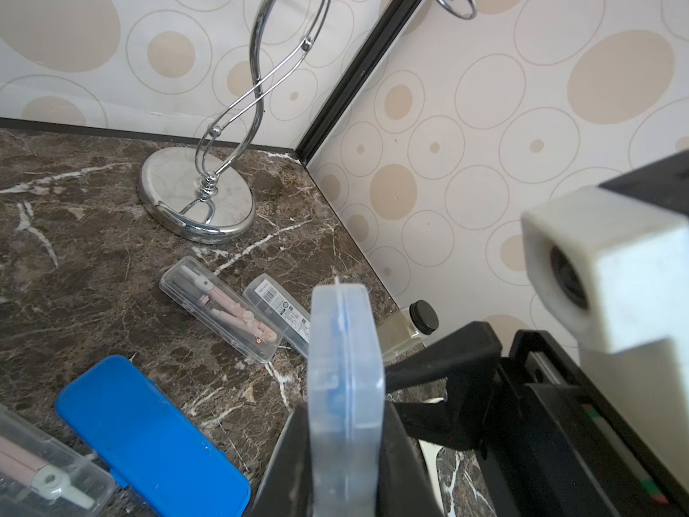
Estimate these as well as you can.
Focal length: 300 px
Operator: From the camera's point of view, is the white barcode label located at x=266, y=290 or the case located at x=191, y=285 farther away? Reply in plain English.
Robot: Comparing the white barcode label located at x=266, y=290 and the case located at x=191, y=285, the more distant object is the white barcode label.
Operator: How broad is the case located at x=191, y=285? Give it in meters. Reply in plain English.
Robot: The physical width of the case located at x=191, y=285 comes out to 0.044 meters.
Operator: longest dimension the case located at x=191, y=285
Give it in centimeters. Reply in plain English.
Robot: The maximum extent of the case located at x=191, y=285 is roughly 13.9 centimeters.
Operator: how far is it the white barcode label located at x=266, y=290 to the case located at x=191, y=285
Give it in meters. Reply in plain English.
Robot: The case located at x=191, y=285 lies at a distance from the white barcode label located at x=266, y=290 of about 0.084 meters.
